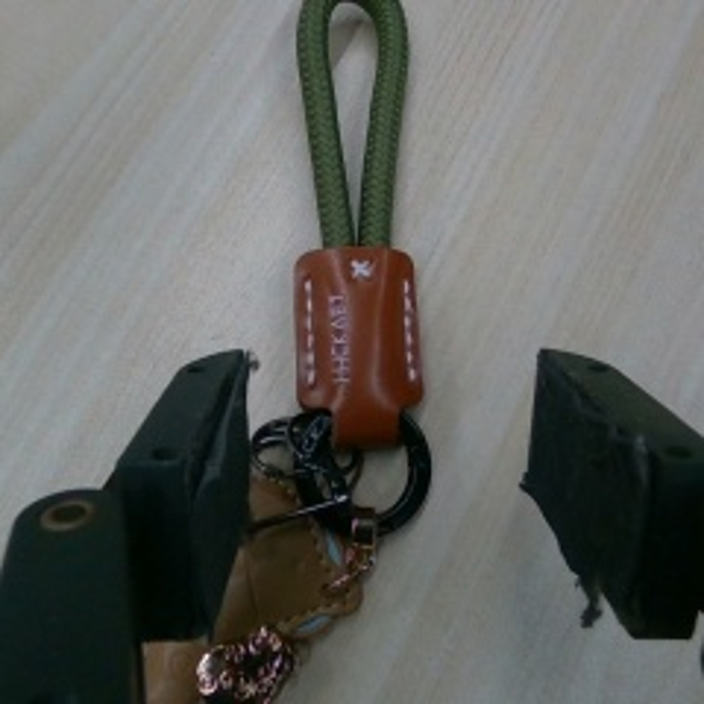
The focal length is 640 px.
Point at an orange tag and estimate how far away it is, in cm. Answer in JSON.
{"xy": [359, 359], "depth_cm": 12.0}
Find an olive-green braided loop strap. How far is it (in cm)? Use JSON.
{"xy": [332, 192], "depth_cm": 13.0}
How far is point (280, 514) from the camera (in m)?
0.117
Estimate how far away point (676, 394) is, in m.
0.131
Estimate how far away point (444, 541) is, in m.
0.125
